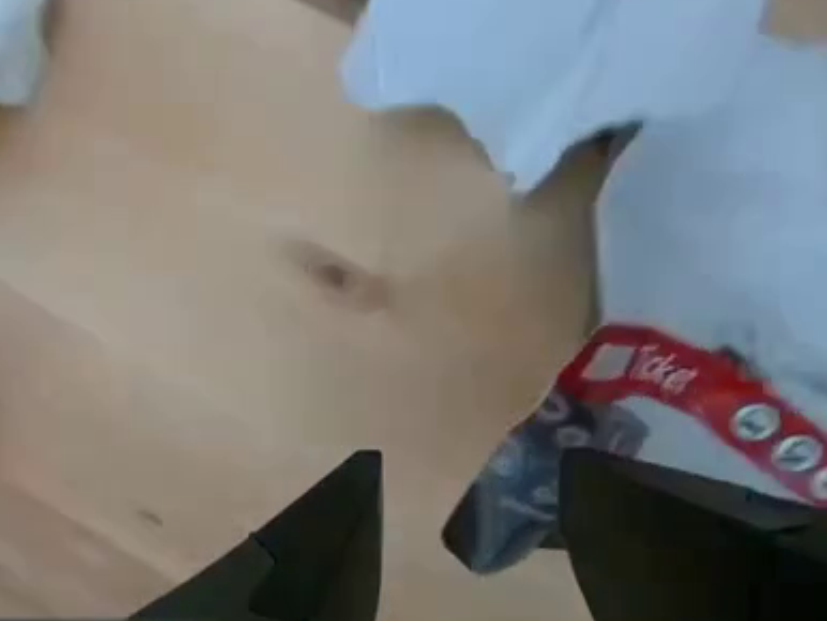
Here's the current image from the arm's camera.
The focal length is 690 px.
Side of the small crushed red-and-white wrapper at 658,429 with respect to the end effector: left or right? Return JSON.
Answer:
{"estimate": "right"}
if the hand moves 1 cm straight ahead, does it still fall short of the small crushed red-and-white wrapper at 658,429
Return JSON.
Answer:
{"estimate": true}
